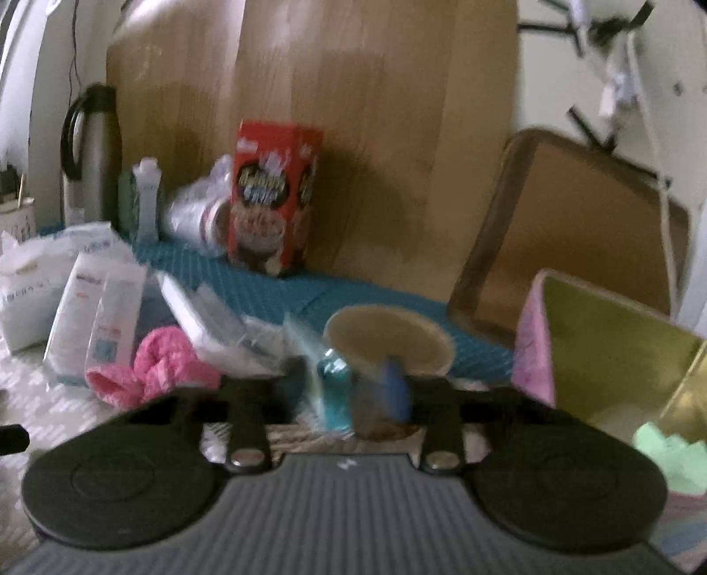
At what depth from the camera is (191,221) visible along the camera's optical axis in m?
0.41

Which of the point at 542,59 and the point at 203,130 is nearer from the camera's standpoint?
the point at 542,59

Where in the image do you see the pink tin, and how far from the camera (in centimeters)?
[619, 350], 29.7 centimeters

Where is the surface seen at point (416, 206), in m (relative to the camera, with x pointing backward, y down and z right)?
(-0.418, -0.100, 0.097)

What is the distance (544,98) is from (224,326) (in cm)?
45.2

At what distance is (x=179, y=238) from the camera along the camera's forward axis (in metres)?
0.43

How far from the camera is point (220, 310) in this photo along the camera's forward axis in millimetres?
210

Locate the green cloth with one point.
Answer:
(672, 456)

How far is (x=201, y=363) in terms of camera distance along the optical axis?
0.533ft

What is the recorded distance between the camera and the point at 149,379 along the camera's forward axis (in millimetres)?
150

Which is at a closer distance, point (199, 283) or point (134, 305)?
point (134, 305)

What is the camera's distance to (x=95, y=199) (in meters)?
0.41

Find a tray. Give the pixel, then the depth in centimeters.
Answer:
[570, 243], 35.3 centimeters

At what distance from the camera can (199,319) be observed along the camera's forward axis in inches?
7.07

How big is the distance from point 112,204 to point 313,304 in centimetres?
40.4

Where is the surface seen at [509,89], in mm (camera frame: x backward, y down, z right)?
(-328, -247, 212)

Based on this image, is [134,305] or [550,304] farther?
[550,304]

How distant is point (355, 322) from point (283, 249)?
19.9 centimetres

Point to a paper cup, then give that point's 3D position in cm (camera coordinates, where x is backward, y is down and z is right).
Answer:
(389, 341), at (-19.7, 3.5, 2.8)

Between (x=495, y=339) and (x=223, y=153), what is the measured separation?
46.0cm

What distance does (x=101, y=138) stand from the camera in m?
0.39
